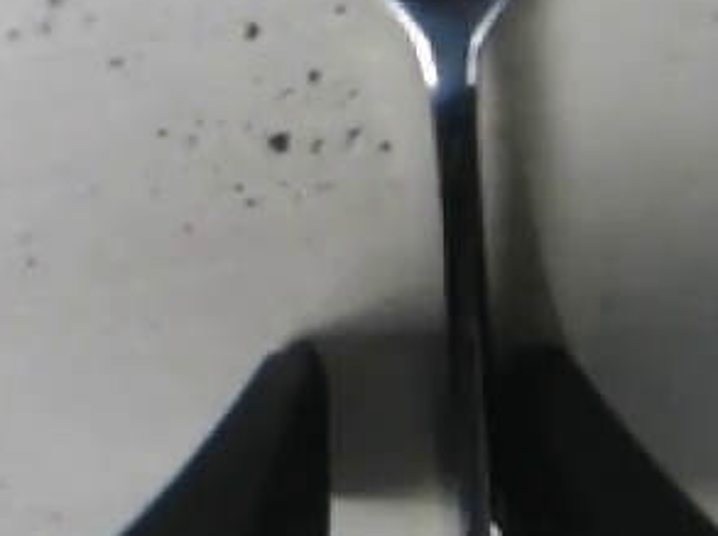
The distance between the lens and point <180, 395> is 12.7 cm.
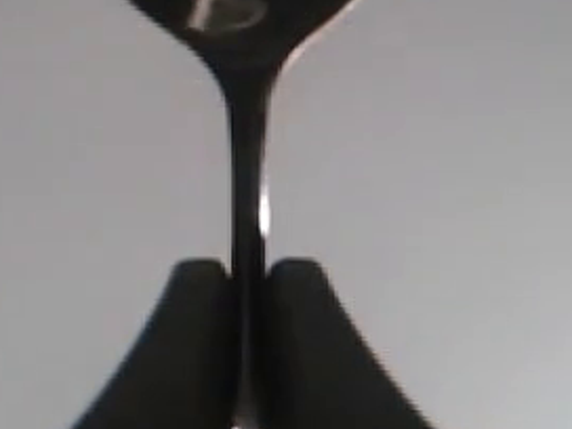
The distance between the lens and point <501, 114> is 63.0 cm.
